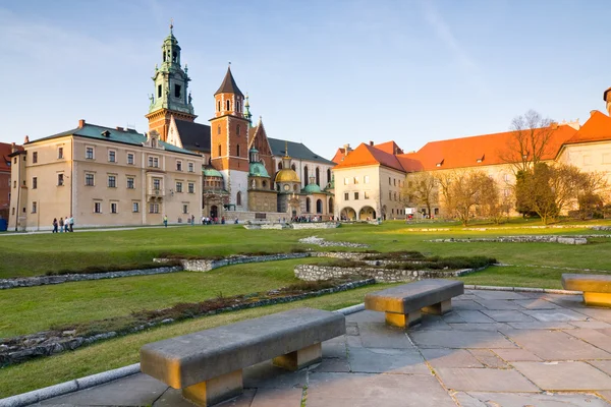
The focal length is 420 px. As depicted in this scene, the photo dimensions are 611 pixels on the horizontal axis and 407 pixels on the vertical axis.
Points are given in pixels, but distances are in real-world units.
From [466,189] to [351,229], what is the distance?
12.4 m

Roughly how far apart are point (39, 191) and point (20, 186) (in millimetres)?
3494

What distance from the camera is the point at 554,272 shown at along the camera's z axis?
13742 millimetres

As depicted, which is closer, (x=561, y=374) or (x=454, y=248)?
(x=561, y=374)

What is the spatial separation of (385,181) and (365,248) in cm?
5374

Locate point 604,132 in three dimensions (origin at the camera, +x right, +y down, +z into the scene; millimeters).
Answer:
(38343, -9080, 53781)

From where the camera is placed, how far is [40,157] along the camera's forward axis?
169 feet

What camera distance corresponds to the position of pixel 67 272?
17859mm

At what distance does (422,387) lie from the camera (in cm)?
433

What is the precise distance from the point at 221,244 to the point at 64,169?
31.4m

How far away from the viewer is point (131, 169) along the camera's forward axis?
55031 mm

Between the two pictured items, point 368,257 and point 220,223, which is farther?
point 220,223

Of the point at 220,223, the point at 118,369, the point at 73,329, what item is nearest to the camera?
the point at 118,369

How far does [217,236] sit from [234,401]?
32303 millimetres

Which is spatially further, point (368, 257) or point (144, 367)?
point (368, 257)

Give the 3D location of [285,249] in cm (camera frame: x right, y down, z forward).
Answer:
(-123, 286, 2588)

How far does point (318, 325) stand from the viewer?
17.0 feet

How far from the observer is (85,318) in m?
10.6

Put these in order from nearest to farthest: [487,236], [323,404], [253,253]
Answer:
[323,404]
[253,253]
[487,236]

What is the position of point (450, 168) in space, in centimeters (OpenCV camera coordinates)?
(2726, -660, 7875)

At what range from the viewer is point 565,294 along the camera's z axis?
9.49 metres

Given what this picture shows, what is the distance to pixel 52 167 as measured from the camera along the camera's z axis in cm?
5028

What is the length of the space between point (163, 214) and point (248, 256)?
4050 cm
